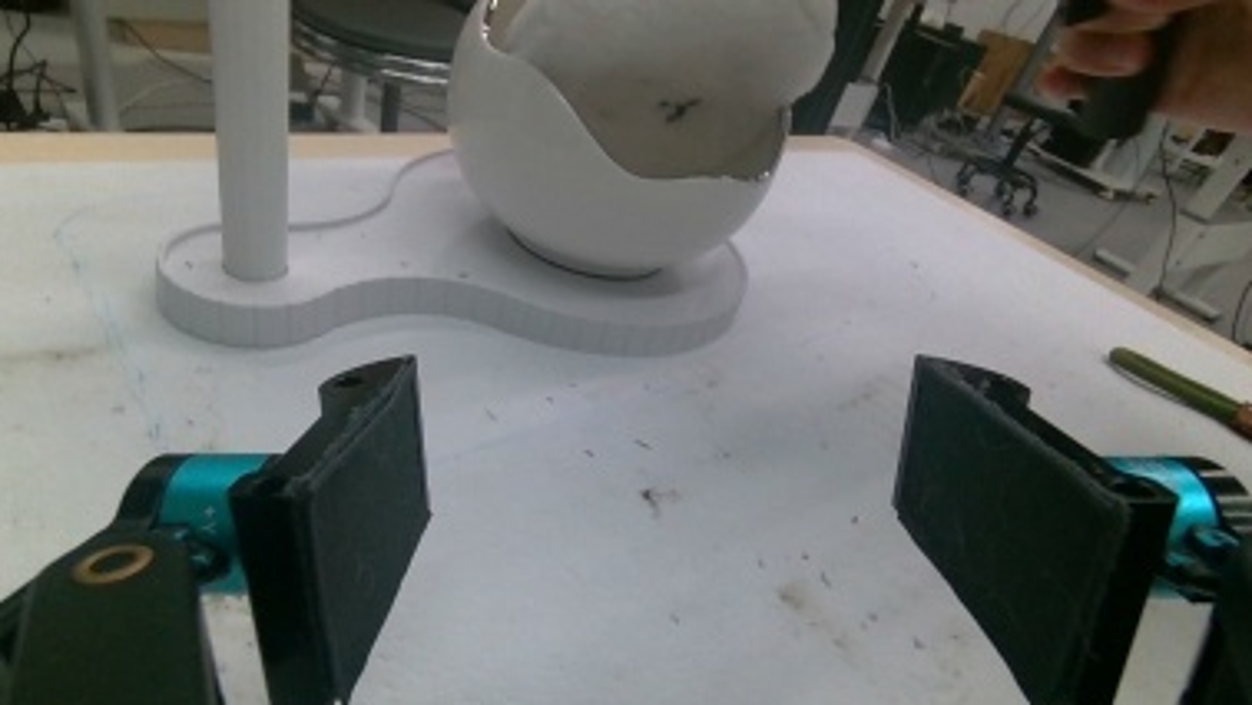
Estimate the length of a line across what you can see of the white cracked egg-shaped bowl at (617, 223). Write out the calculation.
Actual span ≈ 12.4 cm
Edges: (447, 93), (745, 221)
Span in the image = √((745 − 447)² + (221 − 93)²) = 324 px
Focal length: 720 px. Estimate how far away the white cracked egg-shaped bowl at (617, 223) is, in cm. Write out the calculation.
Distance from the camera = focal length × actual span ÷ span in the image = 720 × 12.4 ÷ 324 = 27.6 cm
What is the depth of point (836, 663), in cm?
19.4
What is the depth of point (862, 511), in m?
0.25
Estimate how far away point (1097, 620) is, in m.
0.07
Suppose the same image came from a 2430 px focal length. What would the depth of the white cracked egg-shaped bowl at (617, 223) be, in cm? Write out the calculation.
Distance from the camera = focal length × actual span ÷ span in the image = 2430 × 12.4 ÷ 324 = 93.0 cm
